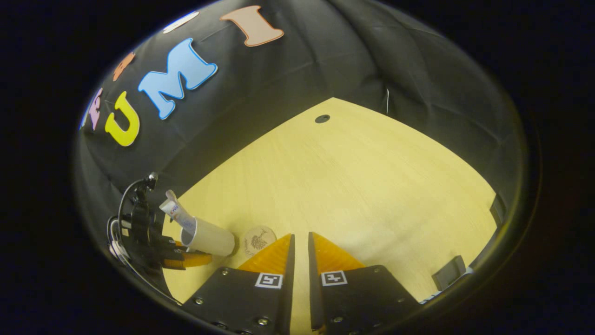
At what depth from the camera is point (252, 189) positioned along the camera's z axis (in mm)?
415

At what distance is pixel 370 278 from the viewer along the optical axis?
0.06 m

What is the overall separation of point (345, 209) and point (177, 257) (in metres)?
0.32

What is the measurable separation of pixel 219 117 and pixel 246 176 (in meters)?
0.30

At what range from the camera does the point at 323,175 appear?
321mm

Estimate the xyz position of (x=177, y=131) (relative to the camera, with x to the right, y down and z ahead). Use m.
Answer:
(-0.509, -0.249, 0.493)

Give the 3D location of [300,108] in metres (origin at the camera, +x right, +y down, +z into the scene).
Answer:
(0.028, -0.343, 0.565)

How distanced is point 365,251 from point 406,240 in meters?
0.06

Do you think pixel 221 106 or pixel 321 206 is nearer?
pixel 321 206

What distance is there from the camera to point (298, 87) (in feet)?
1.60

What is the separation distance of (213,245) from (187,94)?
0.60m

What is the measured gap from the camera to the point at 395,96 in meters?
0.41

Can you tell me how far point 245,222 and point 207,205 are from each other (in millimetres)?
243

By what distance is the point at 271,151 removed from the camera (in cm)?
49.3

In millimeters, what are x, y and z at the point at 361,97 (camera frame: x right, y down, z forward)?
(291, -407, 511)

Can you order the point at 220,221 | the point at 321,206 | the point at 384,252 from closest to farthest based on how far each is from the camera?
the point at 384,252
the point at 321,206
the point at 220,221

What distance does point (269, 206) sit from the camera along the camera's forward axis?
0.34m

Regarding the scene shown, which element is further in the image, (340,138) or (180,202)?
(180,202)

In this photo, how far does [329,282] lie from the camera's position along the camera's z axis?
6.7 cm

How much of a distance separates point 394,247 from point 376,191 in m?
0.11

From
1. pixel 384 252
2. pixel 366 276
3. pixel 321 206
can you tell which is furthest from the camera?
pixel 321 206

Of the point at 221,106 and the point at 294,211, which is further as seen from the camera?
the point at 221,106

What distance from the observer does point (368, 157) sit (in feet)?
0.95
